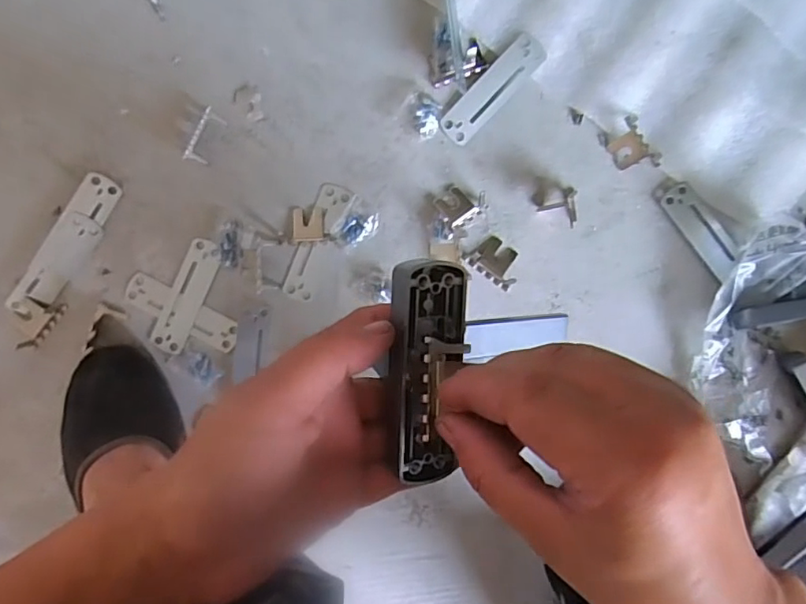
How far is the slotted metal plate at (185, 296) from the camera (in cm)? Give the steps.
Edges: (211, 240), (163, 351)
Real span ~ 9.7 cm
Span in the image = sqrt((211 - 163)**2 + (351 - 240)**2) = 121 px
Focal length ~ 560 px
Distance from the camera = focal length * real span / span in the image = 560 * 9.7 / 121 = 44.9 cm
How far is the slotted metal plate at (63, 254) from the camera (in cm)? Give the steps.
Edges: (110, 178), (24, 315)
Real span ~ 12.8 cm
Span in the image = sqrt((110 - 24)**2 + (315 - 178)**2) = 162 px
Distance from the camera = focal length * real span / span in the image = 560 * 12.8 / 162 = 44.2 cm
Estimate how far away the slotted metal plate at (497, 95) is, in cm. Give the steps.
Edges: (538, 41), (447, 137)
Real span ~ 10.2 cm
Span in the image = sqrt((538 - 447)**2 + (137 - 41)**2) = 132 px
Distance from the camera = focal length * real span / span in the image = 560 * 10.2 / 132 = 43.3 cm
